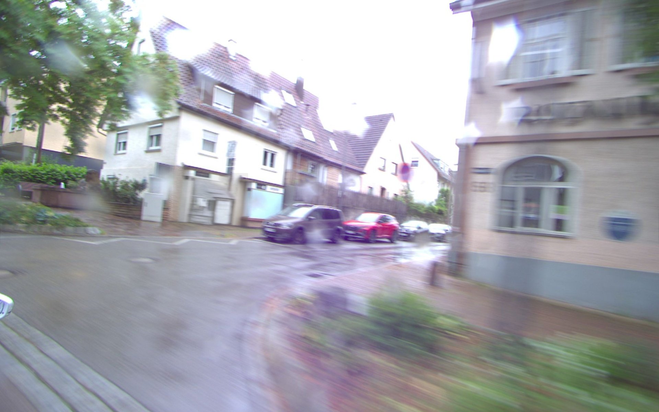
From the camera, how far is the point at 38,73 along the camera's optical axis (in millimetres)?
8886

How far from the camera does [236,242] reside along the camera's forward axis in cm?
1239

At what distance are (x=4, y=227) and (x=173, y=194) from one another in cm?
774

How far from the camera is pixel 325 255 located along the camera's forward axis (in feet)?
37.4

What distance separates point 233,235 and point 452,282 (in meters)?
9.29

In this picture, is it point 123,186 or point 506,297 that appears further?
point 123,186

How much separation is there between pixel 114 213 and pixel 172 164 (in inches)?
134

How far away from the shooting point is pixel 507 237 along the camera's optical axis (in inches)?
315

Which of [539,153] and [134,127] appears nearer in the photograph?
[539,153]

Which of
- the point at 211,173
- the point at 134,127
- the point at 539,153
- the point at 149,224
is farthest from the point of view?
the point at 134,127

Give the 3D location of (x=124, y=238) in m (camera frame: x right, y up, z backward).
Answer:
(-6.14, -0.67, -10.07)

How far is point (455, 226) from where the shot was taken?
8409 millimetres

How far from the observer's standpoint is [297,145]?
75.6 ft

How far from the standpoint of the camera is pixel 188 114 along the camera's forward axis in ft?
54.8

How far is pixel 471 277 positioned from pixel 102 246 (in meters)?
9.08

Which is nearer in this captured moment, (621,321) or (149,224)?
(621,321)

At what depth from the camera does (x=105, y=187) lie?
17286mm

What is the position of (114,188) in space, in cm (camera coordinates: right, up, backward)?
(-1068, 127, -1669)

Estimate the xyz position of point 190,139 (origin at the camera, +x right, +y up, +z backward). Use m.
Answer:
(-7.00, 3.64, -16.89)

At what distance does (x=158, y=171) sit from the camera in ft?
51.9

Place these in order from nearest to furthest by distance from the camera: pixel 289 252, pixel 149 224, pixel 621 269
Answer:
pixel 621 269 < pixel 289 252 < pixel 149 224

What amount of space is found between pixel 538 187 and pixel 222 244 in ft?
34.2

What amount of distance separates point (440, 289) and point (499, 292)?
1501 millimetres
